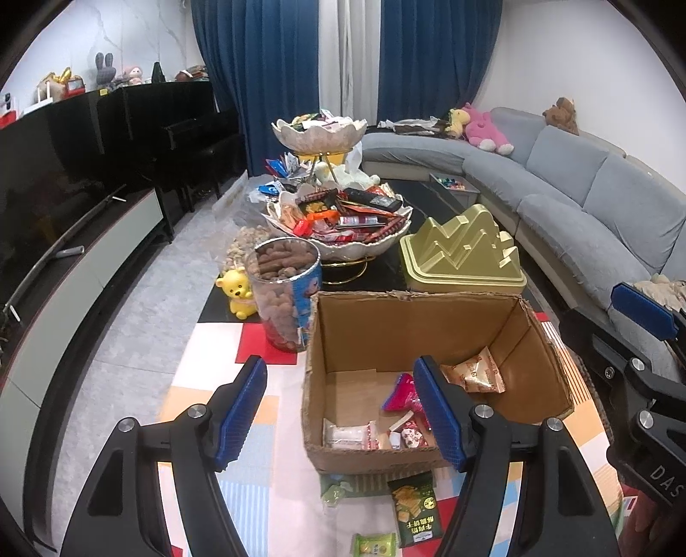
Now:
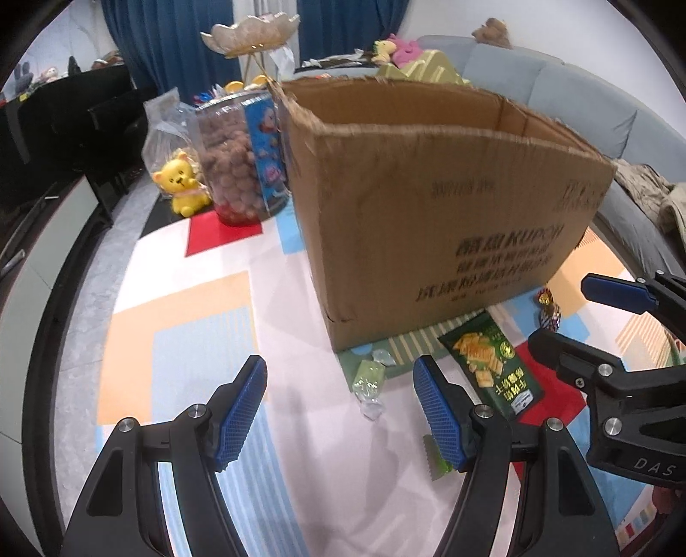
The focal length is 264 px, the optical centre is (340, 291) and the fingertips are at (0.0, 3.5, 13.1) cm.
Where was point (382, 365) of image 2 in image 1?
[343, 490]
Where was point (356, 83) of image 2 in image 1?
[379, 299]
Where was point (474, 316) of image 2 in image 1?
[421, 473]
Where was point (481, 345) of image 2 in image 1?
[411, 496]
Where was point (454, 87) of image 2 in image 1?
[469, 295]
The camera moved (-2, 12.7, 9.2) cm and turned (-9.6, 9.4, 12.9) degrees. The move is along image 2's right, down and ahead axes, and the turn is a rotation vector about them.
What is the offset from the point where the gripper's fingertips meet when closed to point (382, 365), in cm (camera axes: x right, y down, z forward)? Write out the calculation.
Same point in image 1: (343, 490)
Lens distortion: too large to triangulate
Depth by eye ~ 17.3 cm
Right of the camera ~ 2.9 cm
Down from the camera ~ 5.1 cm
Offset = (right, down, depth) - fingertips = (2.9, 5.1, 17.3) - (0.0, 3.5, 13.1) = (2.9, 1.6, 4.2) cm
Between the fingers? no
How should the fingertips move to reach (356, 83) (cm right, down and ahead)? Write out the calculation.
Same point in image 1: (379, 299)
Lens distortion: too large to triangulate
Depth by eye ~ 16.1 cm
Right of the camera ~ 1.3 cm
Down from the camera ~ -16.4 cm
Offset = (right, down, depth) - fingertips = (1.3, -16.4, 16.1) - (0.0, 3.5, 13.1) = (1.3, -19.9, 3.0) cm
Between the fingers? no
